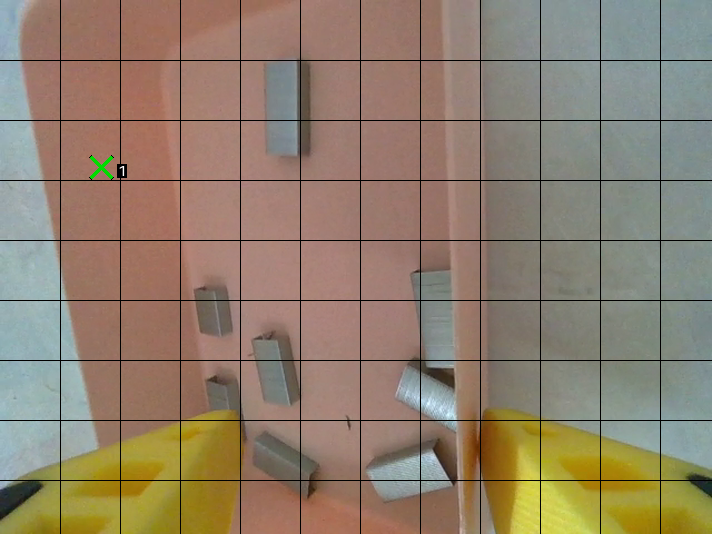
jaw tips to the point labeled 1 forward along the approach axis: 7.9 centimeters.
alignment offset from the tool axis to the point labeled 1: Left 8.7 centimeters, up 3.8 centimeters.
